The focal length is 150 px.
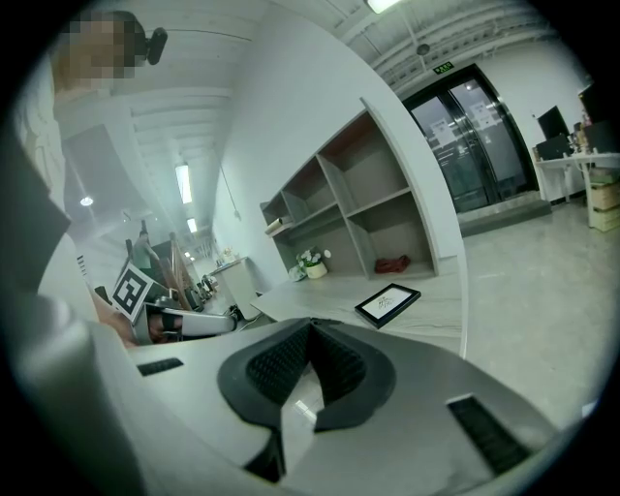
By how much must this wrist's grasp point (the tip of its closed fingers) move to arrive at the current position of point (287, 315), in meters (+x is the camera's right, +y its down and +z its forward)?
(-0.088, 0.239, 0.451)

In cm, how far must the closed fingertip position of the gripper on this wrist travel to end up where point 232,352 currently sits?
6.1

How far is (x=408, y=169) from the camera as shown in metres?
0.370

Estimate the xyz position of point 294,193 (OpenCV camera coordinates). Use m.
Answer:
(-0.090, -0.299, 0.821)

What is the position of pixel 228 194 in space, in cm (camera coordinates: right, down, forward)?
(-119.6, -72.8, 189.1)

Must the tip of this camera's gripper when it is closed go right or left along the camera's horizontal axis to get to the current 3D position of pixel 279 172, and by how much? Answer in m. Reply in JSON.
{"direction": "left", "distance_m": 0.207}

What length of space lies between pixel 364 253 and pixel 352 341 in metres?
0.540

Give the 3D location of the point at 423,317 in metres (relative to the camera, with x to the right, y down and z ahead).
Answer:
(0.255, 0.164, 0.257)

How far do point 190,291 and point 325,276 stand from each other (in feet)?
12.351

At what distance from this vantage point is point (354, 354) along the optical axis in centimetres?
6.0

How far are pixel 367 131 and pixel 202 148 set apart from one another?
2.561 m

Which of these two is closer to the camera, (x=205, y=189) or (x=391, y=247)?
(x=391, y=247)

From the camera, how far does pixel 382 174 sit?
501 mm

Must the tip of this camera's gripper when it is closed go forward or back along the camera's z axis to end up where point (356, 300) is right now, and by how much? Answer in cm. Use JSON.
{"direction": "forward", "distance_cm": 35.3}

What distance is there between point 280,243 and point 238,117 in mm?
1354

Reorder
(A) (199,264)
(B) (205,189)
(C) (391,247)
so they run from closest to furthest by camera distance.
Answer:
1. (C) (391,247)
2. (B) (205,189)
3. (A) (199,264)

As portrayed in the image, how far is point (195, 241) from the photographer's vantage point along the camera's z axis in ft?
11.211

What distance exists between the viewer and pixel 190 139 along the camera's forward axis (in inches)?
57.15

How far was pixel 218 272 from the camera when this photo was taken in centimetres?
170.4

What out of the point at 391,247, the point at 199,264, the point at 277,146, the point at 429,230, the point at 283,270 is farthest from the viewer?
the point at 199,264

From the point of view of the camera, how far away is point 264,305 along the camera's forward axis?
2.501 ft

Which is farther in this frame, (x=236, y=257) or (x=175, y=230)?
(x=175, y=230)

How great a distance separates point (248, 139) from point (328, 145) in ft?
3.386

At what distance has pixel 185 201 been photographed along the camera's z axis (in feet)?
7.523

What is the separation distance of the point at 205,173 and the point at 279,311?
3.310m

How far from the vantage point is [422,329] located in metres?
0.229
